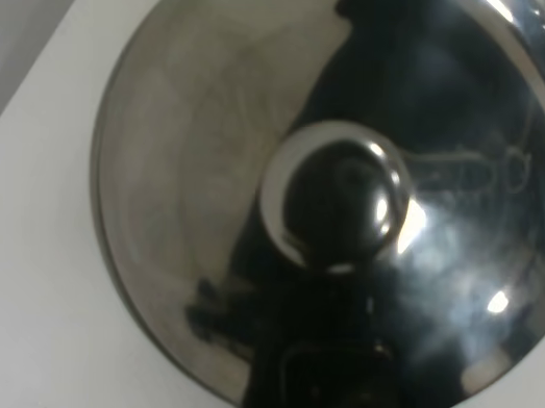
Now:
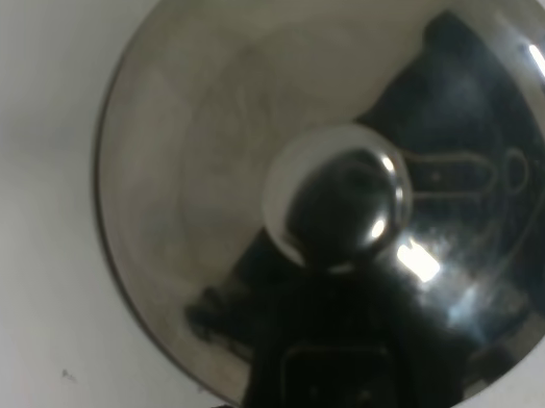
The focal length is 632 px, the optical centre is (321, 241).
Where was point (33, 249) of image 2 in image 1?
[92, 383]
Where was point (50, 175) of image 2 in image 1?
[98, 328]
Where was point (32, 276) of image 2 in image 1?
[93, 403]
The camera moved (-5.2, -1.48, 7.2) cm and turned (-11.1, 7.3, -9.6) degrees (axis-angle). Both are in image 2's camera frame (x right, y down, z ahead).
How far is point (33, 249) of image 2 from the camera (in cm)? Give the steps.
Match in image 1: (92, 383)
Lens distortion: small
With the camera's turn undone = (92, 383) rotated by (11.1, -7.3, 9.6) degrees = (-10, 215)
Shift in x = -10 - 33 = -43 px
Pixels from centre = -10 - 321 = -331 px
Depth = (focal length * move right - pixels from centre * move ahead) / shift = (632 * (-5.2) - (-331) * 7.2) / (-43) = (-3286.4 - (-2383.2)) / (-43) = -903.2 / (-43) = 21.0 cm
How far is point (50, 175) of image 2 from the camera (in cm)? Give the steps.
Match in image 1: (98, 328)
Lens distortion: small
With the camera's turn undone = (98, 328) rotated by (11.1, -7.3, 9.6) degrees = (2, 159)
Shift in x = 2 - 50 = -48 px
Pixels from centre = 2 - 321 = -319 px
Depth = (focal length * move right - pixels from centre * move ahead) / shift = (632 * (-5.2) - (-319) * 7.2) / (-48) = (-3286.4 - (-2296.8)) / (-48) = -989.6 / (-48) = 20.6 cm
